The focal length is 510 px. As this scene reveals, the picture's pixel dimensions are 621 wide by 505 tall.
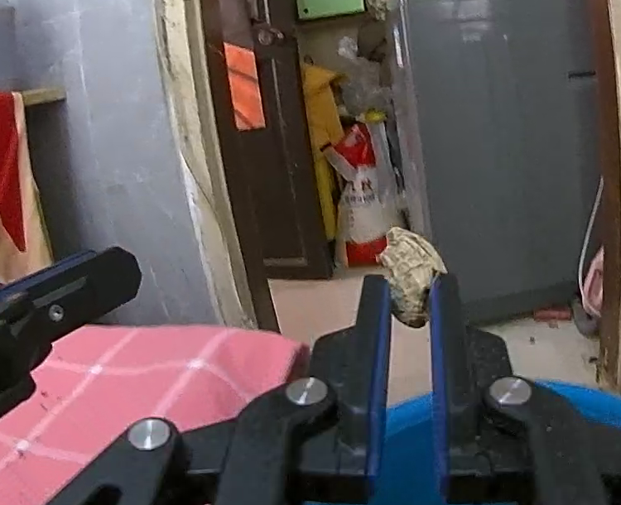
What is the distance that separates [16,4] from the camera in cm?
72.9

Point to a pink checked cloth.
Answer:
(127,386)

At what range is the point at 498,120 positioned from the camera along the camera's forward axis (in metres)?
1.019

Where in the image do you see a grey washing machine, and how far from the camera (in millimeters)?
(499, 129), 1026 millimeters

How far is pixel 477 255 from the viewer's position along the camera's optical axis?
1.139 m

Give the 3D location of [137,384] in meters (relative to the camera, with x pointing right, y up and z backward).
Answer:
(-0.128, -0.099, -0.349)

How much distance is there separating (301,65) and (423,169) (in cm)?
68.7

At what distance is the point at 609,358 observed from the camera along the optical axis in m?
0.879

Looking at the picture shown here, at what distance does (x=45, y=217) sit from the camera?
0.858m

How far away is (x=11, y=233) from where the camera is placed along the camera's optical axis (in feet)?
2.130

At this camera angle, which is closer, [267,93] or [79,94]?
[79,94]

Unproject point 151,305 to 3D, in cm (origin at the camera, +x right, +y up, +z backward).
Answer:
(-28.9, -10.1, -88.6)

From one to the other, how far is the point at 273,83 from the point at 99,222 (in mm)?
850

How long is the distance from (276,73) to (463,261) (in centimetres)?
80.9

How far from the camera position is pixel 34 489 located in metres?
0.247

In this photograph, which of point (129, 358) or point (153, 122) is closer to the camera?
point (129, 358)

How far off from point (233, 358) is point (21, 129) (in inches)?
20.91

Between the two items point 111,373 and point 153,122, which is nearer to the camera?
point 111,373

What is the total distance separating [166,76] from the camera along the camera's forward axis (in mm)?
737
